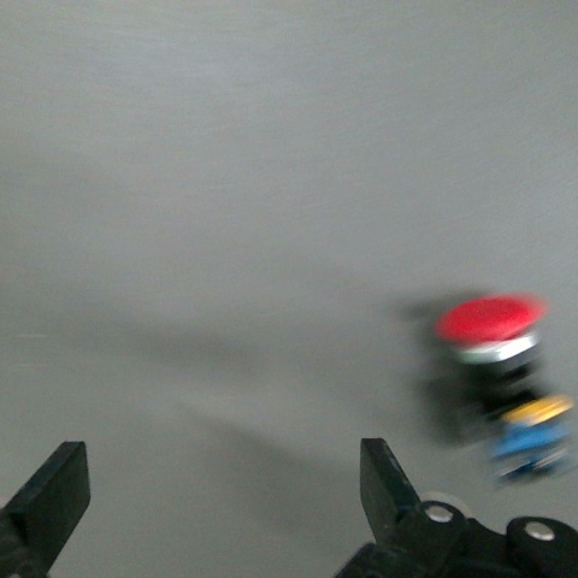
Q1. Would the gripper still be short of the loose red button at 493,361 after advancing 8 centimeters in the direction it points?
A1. no

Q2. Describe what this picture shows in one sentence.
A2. A blurry red push button with a black body and yellow and blue parts lies on a plain grey surface, with the black fingers of a gripper at the bottom of the view.

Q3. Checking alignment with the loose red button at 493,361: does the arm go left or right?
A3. right

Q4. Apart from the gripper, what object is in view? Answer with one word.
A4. Button

